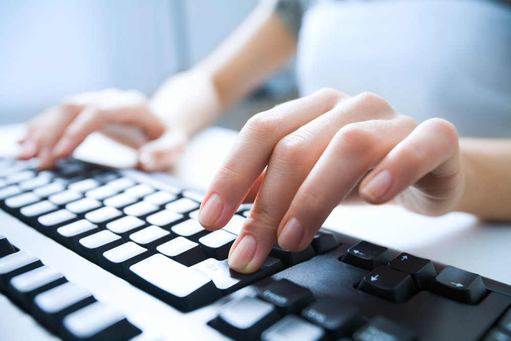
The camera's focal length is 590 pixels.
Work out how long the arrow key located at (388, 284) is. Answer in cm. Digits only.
1.7
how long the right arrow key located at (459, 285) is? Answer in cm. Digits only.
1.7
